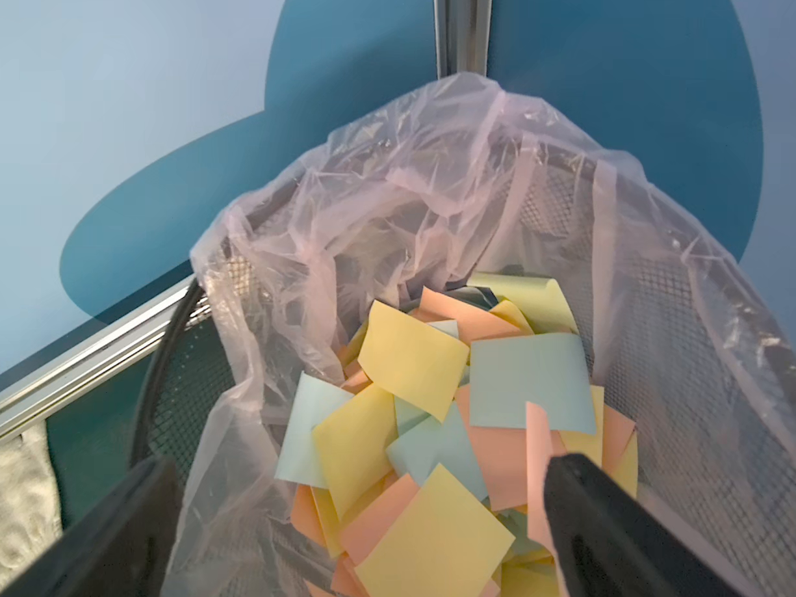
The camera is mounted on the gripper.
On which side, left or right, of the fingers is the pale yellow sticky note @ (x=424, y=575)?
right
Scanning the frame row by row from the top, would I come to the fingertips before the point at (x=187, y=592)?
yes
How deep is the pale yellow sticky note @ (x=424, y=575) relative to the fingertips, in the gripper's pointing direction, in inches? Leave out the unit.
2.8
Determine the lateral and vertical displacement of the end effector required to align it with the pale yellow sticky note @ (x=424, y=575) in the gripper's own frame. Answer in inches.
1.3 to the right, 6.1 down
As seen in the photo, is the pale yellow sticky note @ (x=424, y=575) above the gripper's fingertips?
no
